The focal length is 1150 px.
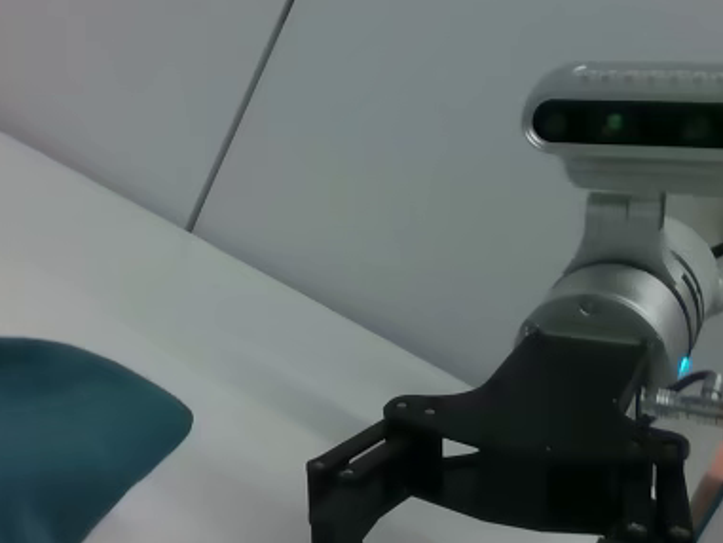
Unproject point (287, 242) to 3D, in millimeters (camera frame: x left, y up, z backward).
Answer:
(55, 22, -861)

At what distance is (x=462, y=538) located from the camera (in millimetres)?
553

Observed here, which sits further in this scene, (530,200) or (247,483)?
(530,200)

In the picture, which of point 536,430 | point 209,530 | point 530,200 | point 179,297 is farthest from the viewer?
point 530,200

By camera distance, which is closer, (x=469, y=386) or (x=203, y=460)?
(x=203, y=460)

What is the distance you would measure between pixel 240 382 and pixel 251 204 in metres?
0.275

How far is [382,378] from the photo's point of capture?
0.739m

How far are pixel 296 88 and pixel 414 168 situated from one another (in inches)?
4.13

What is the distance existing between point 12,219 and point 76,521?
1.100ft

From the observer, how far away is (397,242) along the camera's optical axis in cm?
84.3

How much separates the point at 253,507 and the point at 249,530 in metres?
0.022

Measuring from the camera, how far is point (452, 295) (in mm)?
841

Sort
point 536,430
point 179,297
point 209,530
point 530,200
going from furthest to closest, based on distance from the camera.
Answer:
point 530,200 → point 179,297 → point 209,530 → point 536,430

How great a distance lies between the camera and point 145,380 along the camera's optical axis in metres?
0.506

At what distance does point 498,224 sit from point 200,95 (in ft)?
0.793

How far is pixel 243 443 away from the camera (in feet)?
1.762

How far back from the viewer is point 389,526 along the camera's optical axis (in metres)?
0.524

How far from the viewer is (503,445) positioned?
347mm

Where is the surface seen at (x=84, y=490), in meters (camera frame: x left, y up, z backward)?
(0.101, -0.080, -0.422)

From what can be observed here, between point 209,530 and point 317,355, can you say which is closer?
point 209,530

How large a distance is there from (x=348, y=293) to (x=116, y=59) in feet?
0.822

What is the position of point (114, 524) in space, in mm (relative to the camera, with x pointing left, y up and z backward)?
(88, -91, -415)

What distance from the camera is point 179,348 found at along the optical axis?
24.24 inches
